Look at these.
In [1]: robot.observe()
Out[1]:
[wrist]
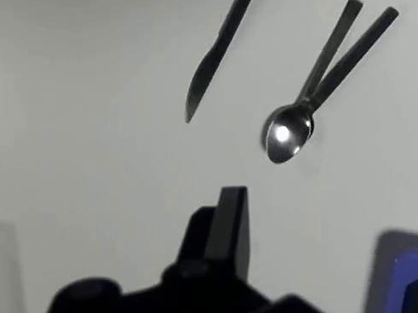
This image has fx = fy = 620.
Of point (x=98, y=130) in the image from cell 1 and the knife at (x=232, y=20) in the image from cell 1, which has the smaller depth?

The knife at (x=232, y=20) in the image from cell 1

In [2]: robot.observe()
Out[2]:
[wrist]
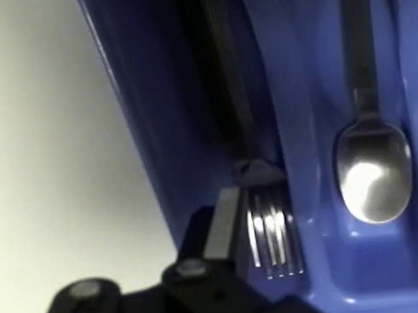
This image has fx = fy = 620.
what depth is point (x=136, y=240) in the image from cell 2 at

400 mm

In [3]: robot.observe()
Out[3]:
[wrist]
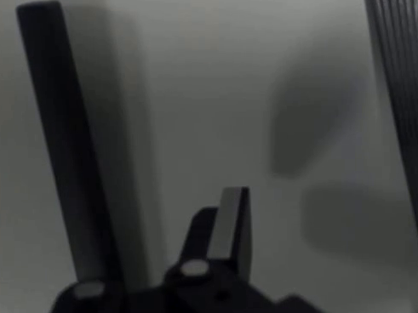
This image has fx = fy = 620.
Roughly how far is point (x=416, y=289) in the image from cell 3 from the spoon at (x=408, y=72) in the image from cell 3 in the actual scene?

69 mm

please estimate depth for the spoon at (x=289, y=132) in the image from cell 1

620 mm

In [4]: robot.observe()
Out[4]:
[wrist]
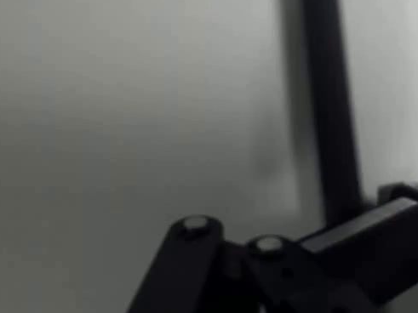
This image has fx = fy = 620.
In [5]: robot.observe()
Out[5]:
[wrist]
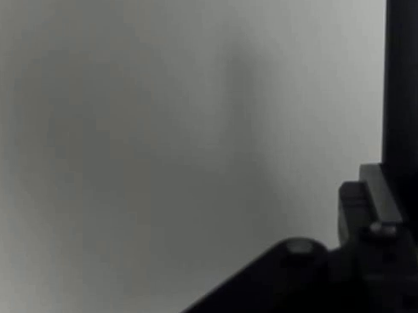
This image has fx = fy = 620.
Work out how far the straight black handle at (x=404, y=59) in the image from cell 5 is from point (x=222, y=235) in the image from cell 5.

187 mm

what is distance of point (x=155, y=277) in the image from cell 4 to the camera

118 mm

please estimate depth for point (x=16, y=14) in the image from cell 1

656 mm

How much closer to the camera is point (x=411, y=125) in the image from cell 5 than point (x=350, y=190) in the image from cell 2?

150 mm

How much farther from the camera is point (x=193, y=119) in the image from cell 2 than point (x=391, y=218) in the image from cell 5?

194 mm

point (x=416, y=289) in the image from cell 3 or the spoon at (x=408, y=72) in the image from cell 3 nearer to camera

The spoon at (x=408, y=72) in the image from cell 3

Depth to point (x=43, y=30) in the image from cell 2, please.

330 mm

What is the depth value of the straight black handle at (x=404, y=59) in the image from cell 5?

164 mm

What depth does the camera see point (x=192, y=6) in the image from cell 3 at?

166 mm

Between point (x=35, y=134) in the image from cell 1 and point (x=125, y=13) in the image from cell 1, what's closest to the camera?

Point (x=125, y=13) in the image from cell 1

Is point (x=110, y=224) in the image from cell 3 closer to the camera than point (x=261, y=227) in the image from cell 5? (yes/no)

Yes

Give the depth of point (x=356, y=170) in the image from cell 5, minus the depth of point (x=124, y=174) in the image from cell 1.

-415 mm

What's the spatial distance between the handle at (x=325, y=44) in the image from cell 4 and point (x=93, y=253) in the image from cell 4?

86 mm

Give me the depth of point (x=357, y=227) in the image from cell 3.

181 mm

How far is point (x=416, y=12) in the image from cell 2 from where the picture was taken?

266 mm

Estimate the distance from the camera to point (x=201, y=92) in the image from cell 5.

317 mm

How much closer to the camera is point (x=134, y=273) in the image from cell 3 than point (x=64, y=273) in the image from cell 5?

167 mm

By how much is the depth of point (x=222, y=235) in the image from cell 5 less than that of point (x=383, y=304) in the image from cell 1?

366 mm

